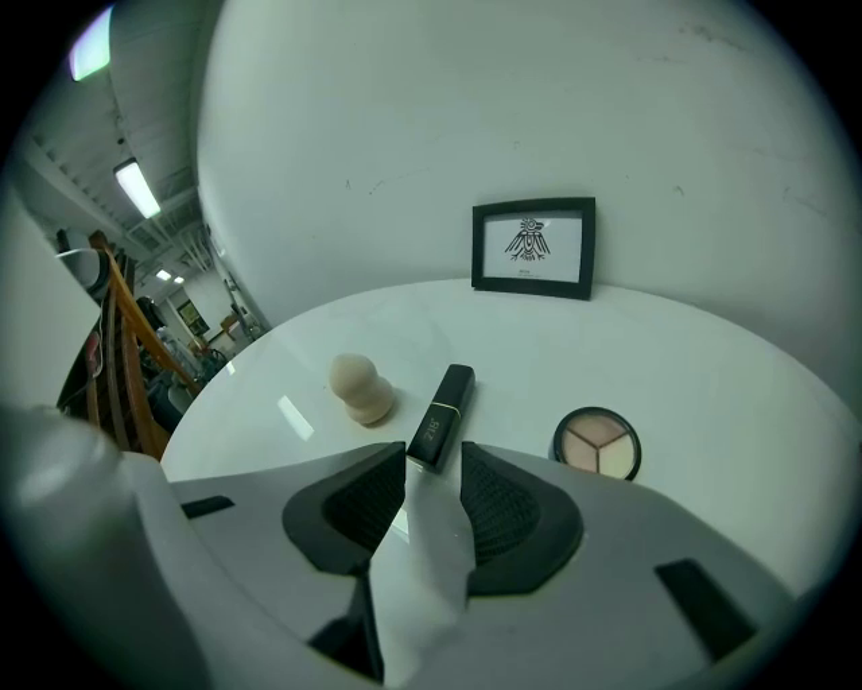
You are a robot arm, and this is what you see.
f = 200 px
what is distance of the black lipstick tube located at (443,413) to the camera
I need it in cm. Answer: 12.2 cm
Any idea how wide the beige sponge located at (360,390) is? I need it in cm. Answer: 3.2 cm
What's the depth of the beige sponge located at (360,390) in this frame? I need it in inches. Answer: 5.2 in
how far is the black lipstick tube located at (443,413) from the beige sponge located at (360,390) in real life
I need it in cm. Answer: 5.8 cm
